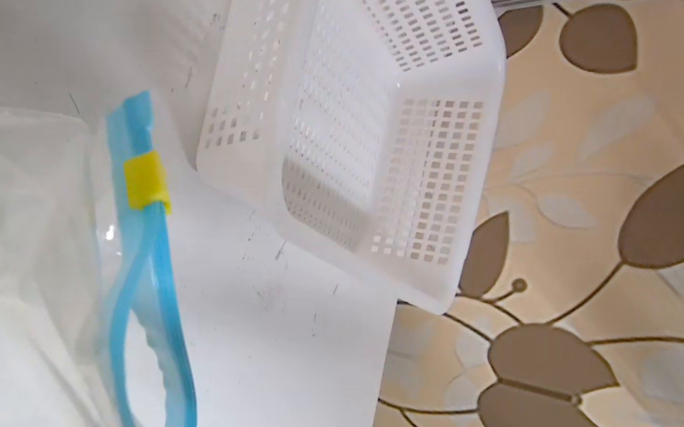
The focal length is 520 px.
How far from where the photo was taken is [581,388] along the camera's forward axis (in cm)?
68.2

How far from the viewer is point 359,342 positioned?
0.645 m

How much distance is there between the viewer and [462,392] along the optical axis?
73.4 cm

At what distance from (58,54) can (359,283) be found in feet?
1.389

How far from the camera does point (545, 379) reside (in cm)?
69.9

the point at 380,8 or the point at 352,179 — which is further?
the point at 352,179

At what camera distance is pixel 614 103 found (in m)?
0.743

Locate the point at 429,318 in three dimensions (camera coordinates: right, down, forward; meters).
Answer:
(0.116, 0.143, 0.775)

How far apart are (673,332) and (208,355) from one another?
1.712ft

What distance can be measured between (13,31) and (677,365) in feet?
2.296

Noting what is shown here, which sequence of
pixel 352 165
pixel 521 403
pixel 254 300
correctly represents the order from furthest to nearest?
pixel 521 403
pixel 352 165
pixel 254 300

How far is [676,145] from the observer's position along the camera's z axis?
0.706m

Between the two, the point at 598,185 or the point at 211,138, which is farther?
the point at 598,185

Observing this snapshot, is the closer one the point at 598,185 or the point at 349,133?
the point at 349,133

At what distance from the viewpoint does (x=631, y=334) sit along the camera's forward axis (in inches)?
26.60

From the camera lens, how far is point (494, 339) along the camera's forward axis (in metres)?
0.734

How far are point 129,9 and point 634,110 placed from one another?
0.611 meters

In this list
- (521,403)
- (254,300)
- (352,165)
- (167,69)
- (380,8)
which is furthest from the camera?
(521,403)

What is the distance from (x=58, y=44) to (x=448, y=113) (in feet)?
1.405

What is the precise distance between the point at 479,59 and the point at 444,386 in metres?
0.389

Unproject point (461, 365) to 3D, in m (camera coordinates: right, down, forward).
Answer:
(0.153, 0.196, 0.742)

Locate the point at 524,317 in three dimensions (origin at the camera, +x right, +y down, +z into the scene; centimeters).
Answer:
(22.0, 13.0, 72.6)

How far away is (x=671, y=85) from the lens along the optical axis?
72.2 centimetres
